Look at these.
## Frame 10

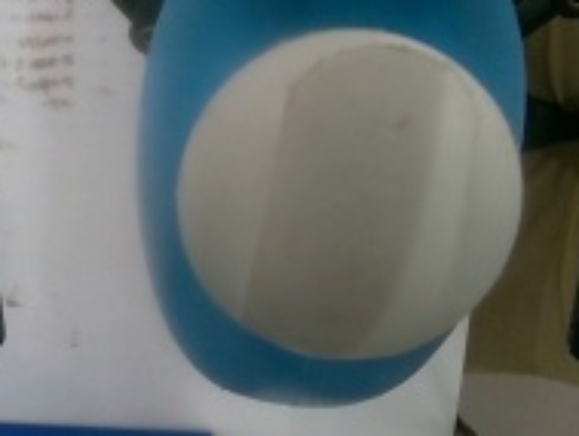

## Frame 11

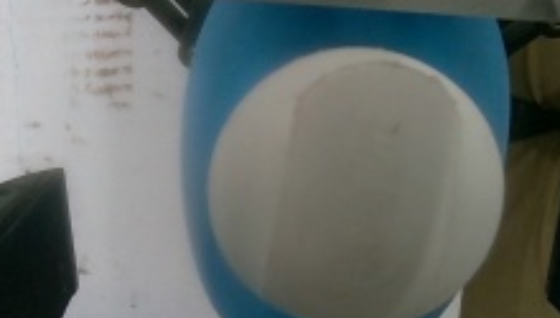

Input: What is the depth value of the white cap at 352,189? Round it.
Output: 8 cm.
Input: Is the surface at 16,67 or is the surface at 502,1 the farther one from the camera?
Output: The surface at 16,67.
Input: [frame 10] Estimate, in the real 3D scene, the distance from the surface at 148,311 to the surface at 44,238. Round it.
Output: 7 cm.
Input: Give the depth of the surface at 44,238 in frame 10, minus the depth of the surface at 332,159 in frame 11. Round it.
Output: 28 cm.
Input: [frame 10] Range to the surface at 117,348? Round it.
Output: 38 cm.
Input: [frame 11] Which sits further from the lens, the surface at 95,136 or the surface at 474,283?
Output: The surface at 474,283.
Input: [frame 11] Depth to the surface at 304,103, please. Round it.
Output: 7 cm.
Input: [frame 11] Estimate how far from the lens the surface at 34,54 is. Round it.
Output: 35 cm.
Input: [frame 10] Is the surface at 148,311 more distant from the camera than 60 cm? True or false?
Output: False.
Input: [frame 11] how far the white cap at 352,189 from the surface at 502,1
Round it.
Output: 3 cm.
